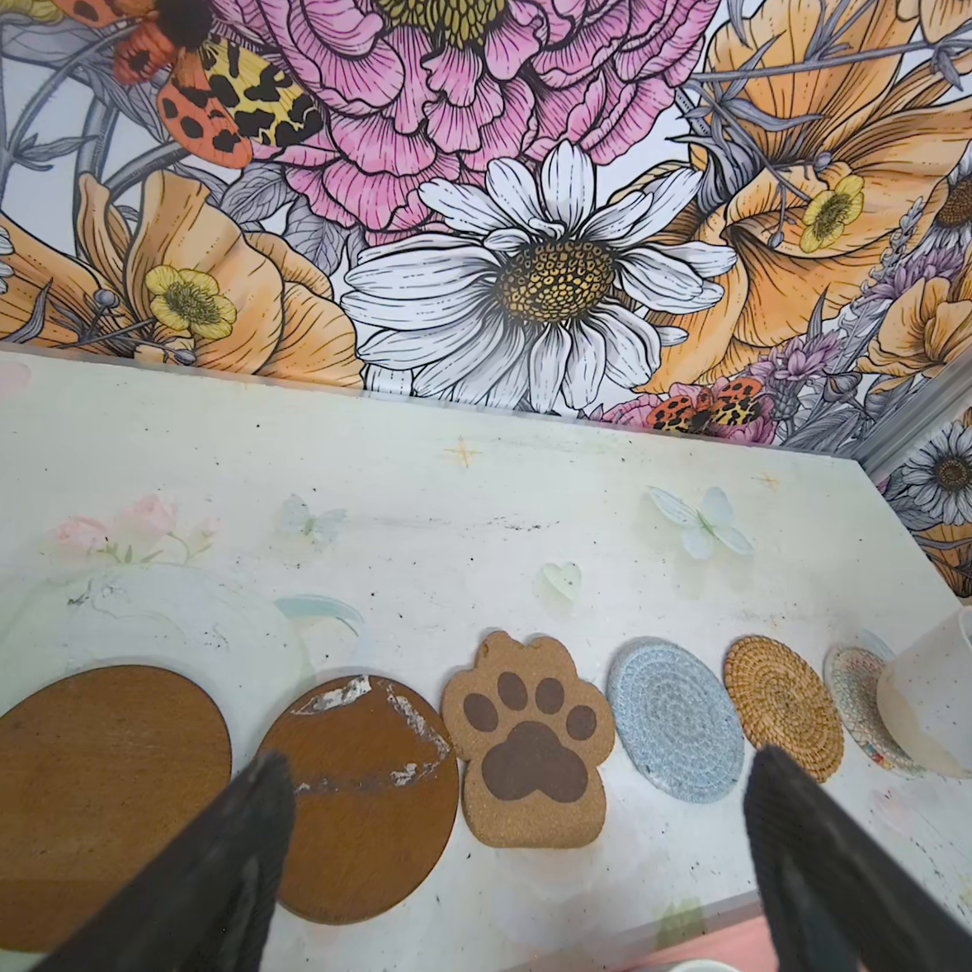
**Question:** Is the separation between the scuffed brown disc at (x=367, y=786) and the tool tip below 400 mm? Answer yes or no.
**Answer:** yes

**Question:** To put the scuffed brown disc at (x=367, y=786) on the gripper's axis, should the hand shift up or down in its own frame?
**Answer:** down

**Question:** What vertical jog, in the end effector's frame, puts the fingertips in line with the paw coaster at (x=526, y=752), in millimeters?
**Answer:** down by 212 mm

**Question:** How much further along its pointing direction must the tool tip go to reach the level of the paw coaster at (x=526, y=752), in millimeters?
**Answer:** 170 mm

